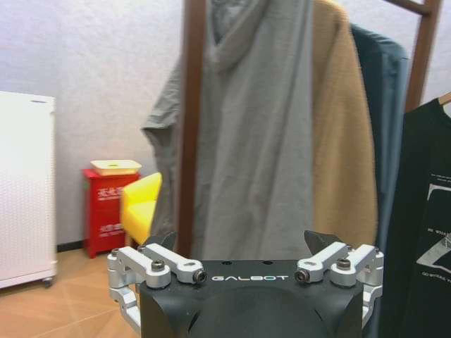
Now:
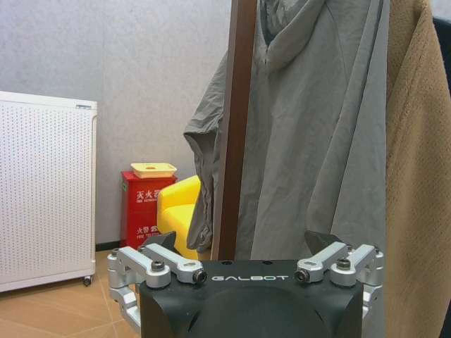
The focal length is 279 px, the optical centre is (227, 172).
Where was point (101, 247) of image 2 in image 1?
[63, 247]
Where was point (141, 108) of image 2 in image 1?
[101, 104]
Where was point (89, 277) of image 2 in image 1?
[49, 278]
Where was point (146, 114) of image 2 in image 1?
[107, 110]
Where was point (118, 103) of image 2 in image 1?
[76, 99]
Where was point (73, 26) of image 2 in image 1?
[23, 15]
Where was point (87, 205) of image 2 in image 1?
[46, 204]
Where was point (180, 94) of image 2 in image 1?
[142, 90]
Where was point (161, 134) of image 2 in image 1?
[123, 131]
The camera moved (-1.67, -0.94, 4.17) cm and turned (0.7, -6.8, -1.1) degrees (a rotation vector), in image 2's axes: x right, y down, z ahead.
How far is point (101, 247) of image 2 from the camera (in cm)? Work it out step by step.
In image 1: (63, 247)
Lens distortion: small
Without the rotation = (63, 247) rotated by (-0.7, 6.8, 1.1) degrees = (103, 243)
Disparity in y = 243 - 247 = -4 px, too small to triangulate
Estimated depth ≈ 196.9 cm
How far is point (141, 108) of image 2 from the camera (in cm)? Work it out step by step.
In image 1: (101, 104)
Lens distortion: small
Without the rotation = (101, 104) rotated by (-0.7, 6.8, 1.1) degrees = (141, 109)
Disparity in y = 109 - 108 = 1 px, too small to triangulate
Estimated depth ≈ 200.9 cm
